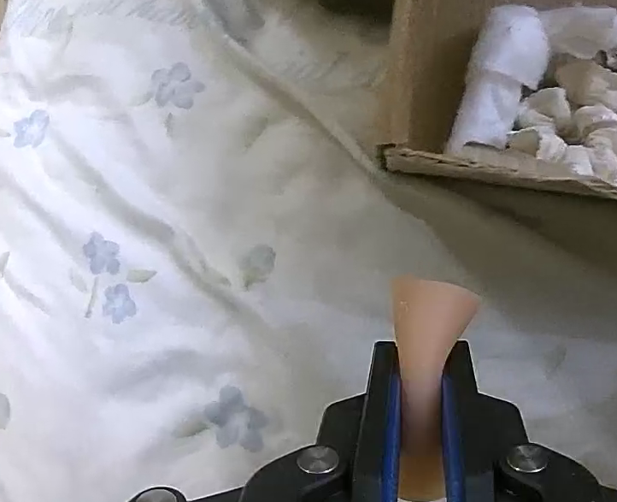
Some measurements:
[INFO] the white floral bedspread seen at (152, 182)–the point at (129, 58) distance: 5.8 centimetres
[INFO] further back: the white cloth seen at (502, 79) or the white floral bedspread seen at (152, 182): the white floral bedspread
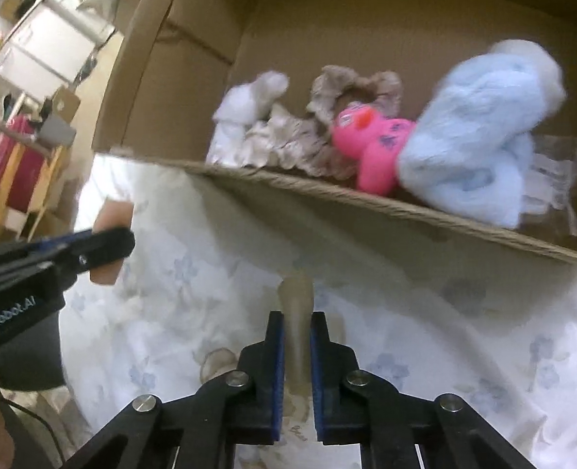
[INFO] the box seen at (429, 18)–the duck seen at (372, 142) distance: 12.3 centimetres
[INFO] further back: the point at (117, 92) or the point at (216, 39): the point at (216, 39)
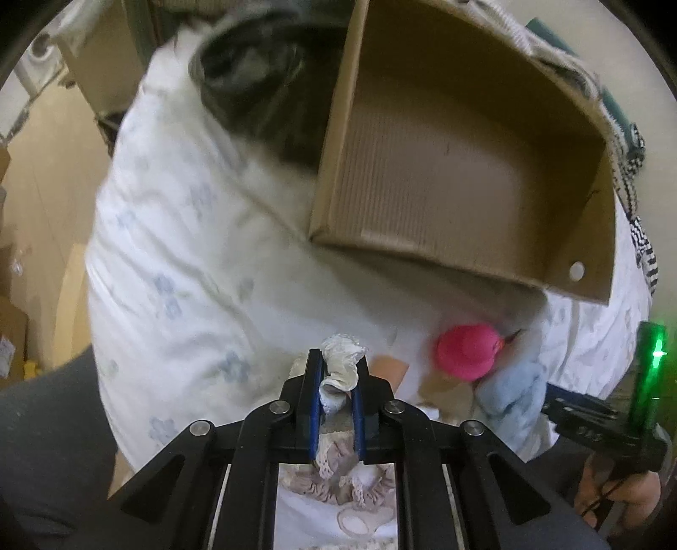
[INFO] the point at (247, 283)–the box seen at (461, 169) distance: 21.0 centimetres
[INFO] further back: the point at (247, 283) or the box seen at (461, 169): the box seen at (461, 169)
